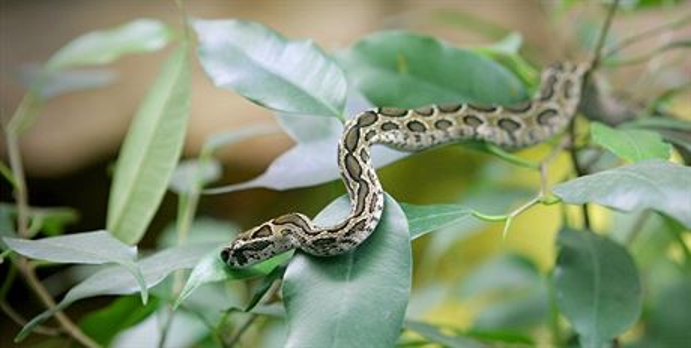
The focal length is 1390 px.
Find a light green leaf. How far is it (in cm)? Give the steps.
Location: (150, 150)
Opposite edges: (122, 240), (185, 48)
Apparent size = sqrt((185 - 122)**2 + (240 - 48)**2) = 202 px
Physical size ~ 10.0 cm
Distance = focal length * physical size / apparent size = 1390 * 10.0 / 202 = 68.8 cm
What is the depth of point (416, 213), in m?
0.583
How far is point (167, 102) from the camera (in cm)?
69.5
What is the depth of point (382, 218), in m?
0.567
